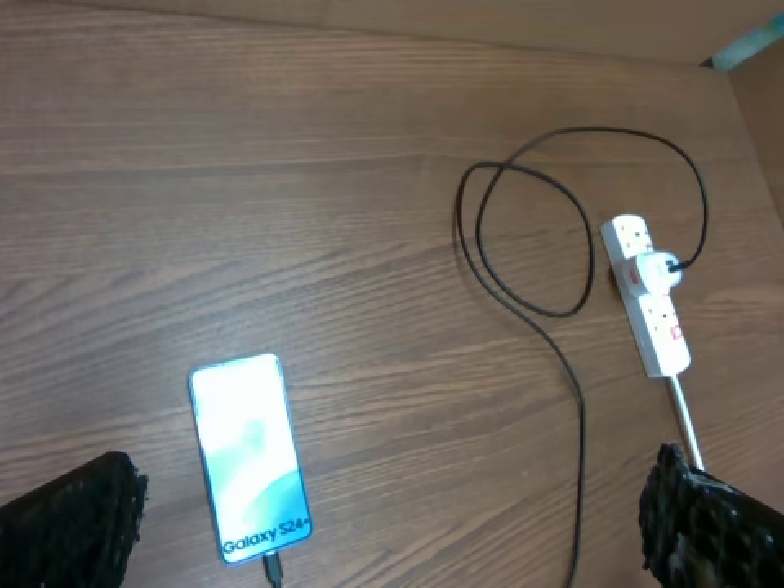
Along the gripper's pointing direction, the phone lies ahead of the fingertips by 10 inches.
For alignment with the phone, the direction of travel is left.
